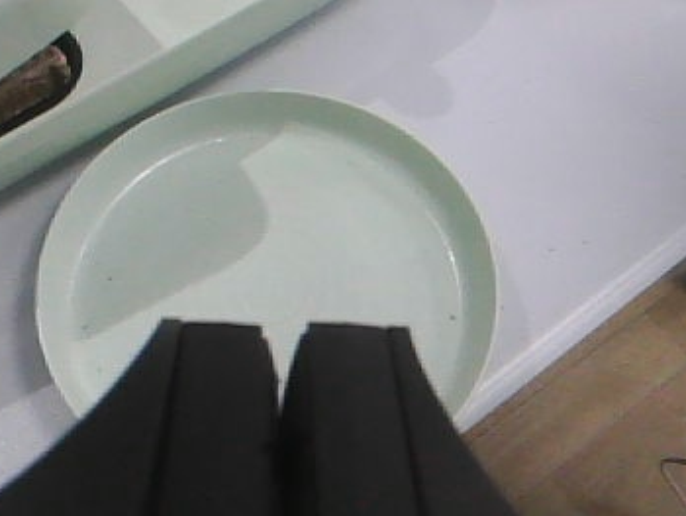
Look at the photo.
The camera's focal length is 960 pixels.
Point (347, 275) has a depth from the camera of 0.40 m.
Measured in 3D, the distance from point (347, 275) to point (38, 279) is 0.13 m.
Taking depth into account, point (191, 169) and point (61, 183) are 0.06 m apart.
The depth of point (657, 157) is 0.45 m.
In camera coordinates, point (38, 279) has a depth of 0.37 m.
